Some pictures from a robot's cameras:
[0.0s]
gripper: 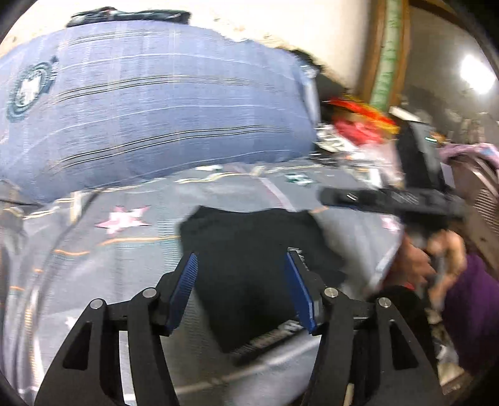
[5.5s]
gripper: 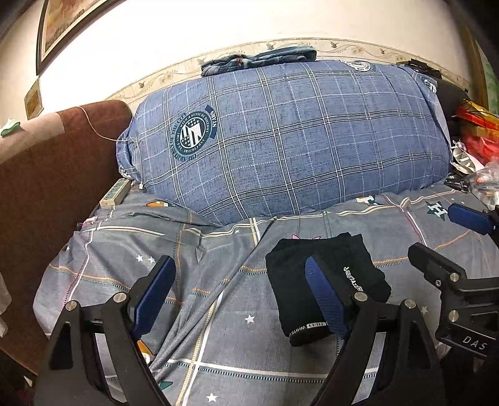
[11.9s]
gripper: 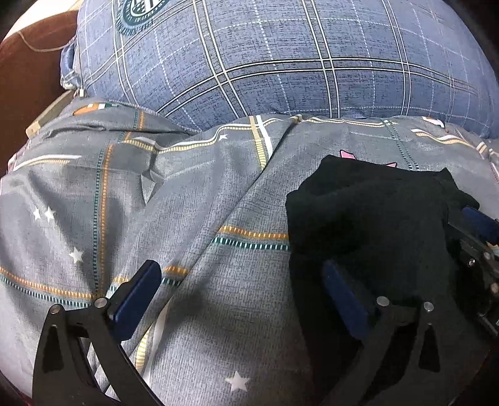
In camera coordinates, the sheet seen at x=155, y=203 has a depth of 20 cm.
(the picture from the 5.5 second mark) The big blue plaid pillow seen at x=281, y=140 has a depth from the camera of 51 cm.
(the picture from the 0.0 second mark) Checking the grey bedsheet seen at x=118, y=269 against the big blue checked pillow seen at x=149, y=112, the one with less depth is the grey bedsheet.
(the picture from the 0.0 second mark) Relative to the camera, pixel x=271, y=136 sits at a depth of 62 cm.
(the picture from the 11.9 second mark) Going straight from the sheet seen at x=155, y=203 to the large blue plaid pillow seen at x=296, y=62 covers 26 cm.
